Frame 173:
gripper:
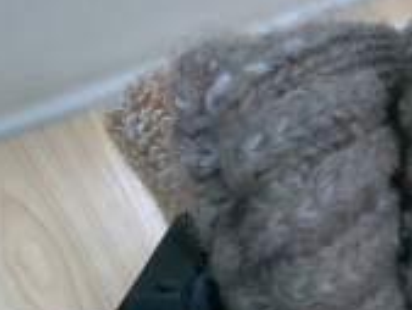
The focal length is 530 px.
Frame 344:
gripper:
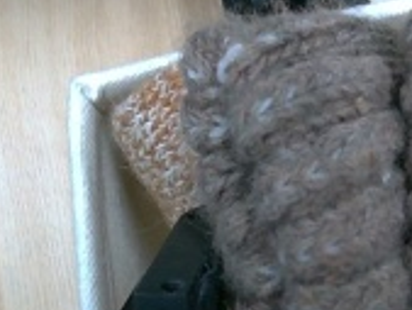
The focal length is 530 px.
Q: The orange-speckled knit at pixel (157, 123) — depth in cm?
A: 10.0
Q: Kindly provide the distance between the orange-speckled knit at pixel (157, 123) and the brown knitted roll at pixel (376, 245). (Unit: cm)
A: 4.7
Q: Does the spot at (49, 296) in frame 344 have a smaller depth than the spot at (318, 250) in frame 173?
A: No.
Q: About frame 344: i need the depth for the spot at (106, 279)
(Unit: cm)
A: 11.2
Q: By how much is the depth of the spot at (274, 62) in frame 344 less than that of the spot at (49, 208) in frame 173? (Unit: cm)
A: 17.2
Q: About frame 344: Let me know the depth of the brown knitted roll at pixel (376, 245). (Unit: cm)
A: 6.9
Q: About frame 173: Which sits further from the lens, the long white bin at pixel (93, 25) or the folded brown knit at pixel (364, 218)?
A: long white bin
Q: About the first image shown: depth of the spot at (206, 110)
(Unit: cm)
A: 7.7
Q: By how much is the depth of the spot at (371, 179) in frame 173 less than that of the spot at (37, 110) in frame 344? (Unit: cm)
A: 15.8
